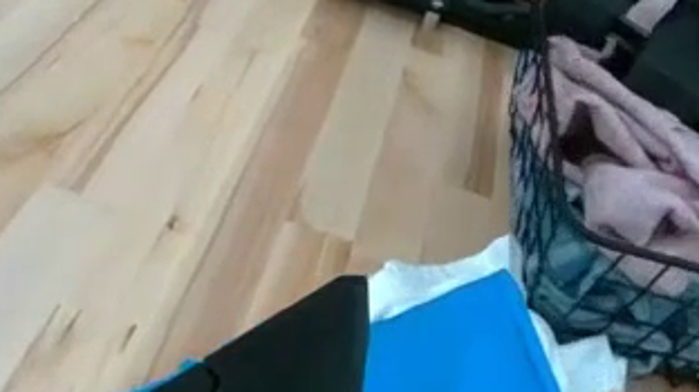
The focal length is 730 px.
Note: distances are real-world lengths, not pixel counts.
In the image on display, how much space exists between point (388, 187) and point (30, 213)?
0.213m

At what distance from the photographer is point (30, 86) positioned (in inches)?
19.43

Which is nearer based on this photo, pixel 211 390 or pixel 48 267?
pixel 211 390

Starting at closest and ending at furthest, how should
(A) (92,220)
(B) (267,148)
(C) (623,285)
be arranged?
(C) (623,285)
(A) (92,220)
(B) (267,148)

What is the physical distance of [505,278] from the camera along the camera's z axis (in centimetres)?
35.8

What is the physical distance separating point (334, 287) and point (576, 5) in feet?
1.386

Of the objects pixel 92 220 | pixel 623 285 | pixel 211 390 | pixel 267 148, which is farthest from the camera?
pixel 267 148

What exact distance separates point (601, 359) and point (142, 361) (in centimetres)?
24.4

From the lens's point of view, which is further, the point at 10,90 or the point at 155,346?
the point at 10,90

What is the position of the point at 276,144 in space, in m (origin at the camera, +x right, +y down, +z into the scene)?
(-0.047, -0.035, 0.508)

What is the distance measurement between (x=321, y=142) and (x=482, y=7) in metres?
0.252

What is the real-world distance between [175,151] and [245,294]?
11.6cm

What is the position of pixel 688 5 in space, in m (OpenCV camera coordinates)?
(0.210, -0.119, 0.420)

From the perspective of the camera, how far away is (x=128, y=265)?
16.41 inches

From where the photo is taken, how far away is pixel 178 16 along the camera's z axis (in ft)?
1.911

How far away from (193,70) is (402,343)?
0.956ft

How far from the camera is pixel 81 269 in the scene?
40.8 cm

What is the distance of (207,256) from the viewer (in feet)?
1.414

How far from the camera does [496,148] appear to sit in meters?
0.565

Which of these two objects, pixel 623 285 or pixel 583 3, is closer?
pixel 623 285

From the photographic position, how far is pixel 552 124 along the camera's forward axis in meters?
0.402

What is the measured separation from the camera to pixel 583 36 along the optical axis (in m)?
0.461

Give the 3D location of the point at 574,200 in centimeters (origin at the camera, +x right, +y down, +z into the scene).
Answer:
(12.3, 0.3, 38.4)
